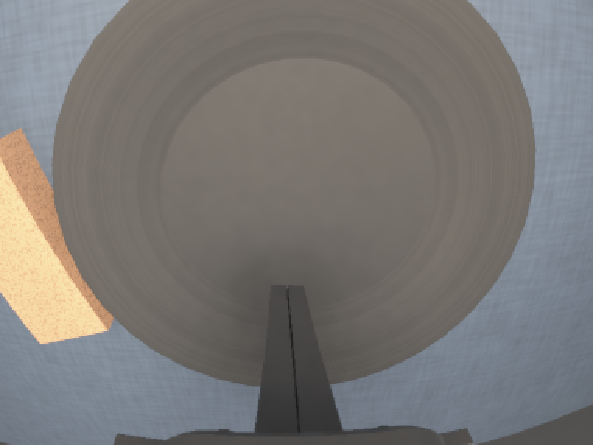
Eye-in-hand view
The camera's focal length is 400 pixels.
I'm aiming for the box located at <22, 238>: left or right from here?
Left.
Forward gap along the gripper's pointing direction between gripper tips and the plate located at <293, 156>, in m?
0.068 m.
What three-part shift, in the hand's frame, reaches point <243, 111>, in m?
0.019 m to the left, 0.056 m up, 0.067 m forward.
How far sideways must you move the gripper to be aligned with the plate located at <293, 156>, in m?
0.006 m to the right.
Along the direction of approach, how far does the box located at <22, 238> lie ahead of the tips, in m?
0.040 m.
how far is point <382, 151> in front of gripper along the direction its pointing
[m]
0.068 m.
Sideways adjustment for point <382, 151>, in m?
0.052 m to the right.
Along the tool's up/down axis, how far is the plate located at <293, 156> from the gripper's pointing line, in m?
0.033 m up.
